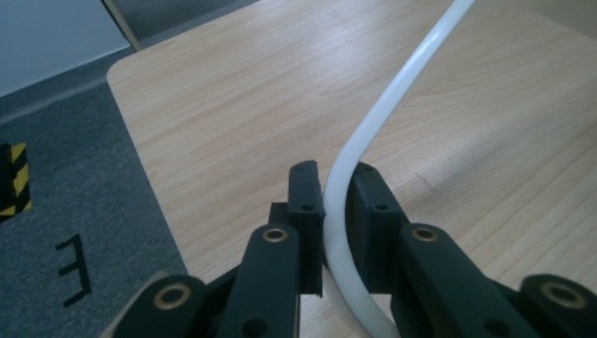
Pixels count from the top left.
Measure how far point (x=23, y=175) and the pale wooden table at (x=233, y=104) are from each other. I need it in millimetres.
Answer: ~1145 mm
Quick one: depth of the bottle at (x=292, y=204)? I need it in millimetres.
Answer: bottle not found
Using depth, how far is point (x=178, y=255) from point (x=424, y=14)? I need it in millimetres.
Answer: ~795 mm
